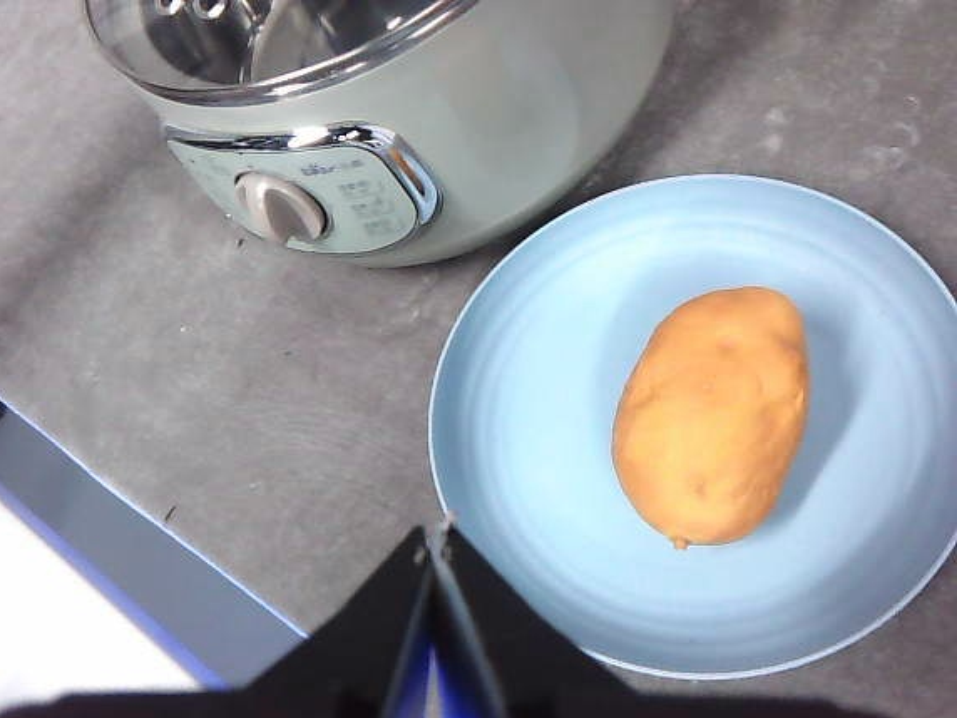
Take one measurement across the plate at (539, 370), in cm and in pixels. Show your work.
Real size ~ 20.0 cm
Edge pixels: (692, 176), (692, 678)
Size in pixels = 678 - 176 = 502 px
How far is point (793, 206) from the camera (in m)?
0.305
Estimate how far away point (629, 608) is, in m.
0.286
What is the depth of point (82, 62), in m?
0.563
